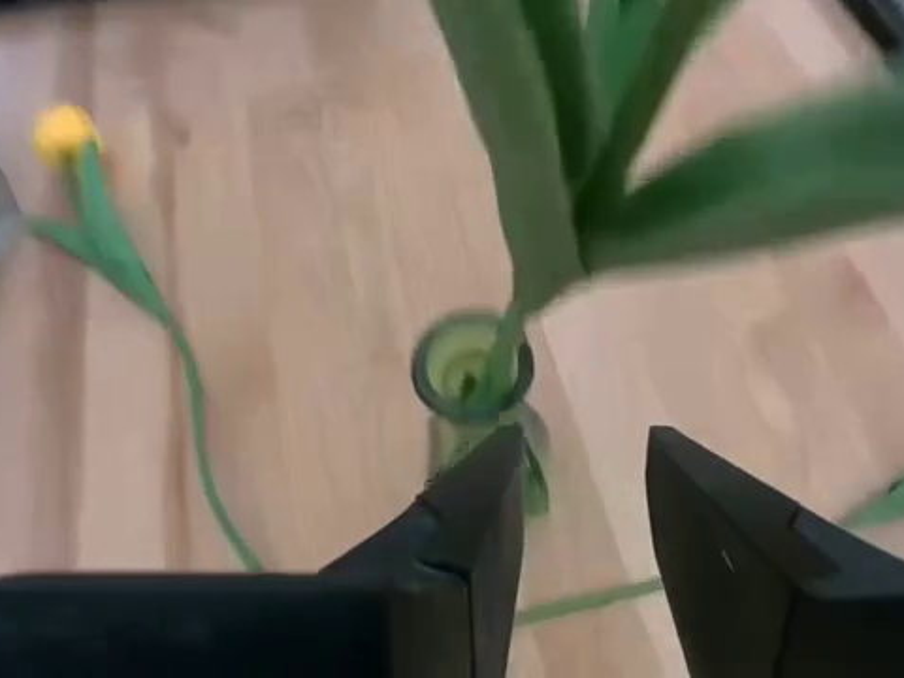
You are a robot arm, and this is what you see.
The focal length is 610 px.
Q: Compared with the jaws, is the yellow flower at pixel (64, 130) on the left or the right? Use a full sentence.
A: The lateral correction needed for the yellow flower at pixel (64, 130) is to the left.
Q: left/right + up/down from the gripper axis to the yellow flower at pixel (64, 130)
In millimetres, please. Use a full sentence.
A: The alignment correction needed for the yellow flower at pixel (64, 130) in the tool frame is 274 millimetres left and 49 millimetres up.
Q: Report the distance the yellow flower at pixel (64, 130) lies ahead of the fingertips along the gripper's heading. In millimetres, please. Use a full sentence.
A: The gripper's remaining advance to be level with the yellow flower at pixel (64, 130) is 259 millimetres.
